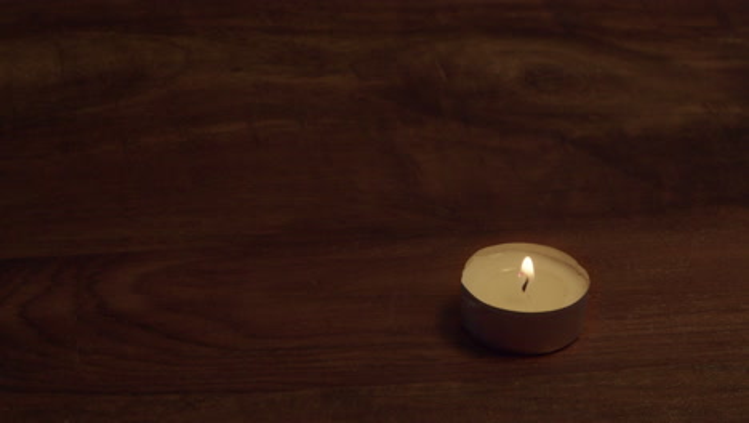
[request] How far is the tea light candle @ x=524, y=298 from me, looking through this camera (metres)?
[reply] Its depth is about 0.418 metres.
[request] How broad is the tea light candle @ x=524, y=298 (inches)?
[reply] Probably around 1.5 inches.
